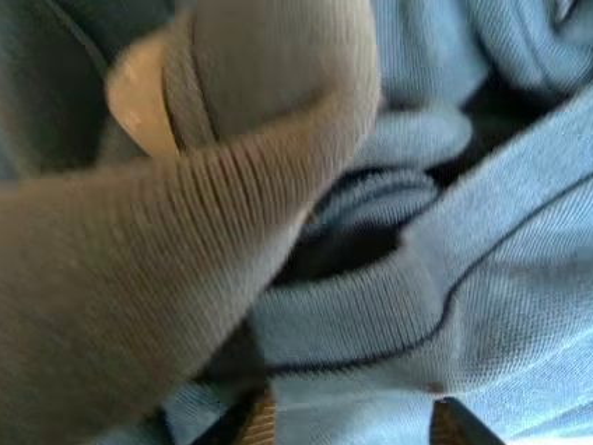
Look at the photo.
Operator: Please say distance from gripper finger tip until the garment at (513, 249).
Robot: The fingertips are 58 millimetres from the garment at (513, 249).
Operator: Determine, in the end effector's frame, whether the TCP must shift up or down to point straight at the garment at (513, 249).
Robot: In the gripper's own frame, the vertical direction toward the garment at (513, 249) is up.
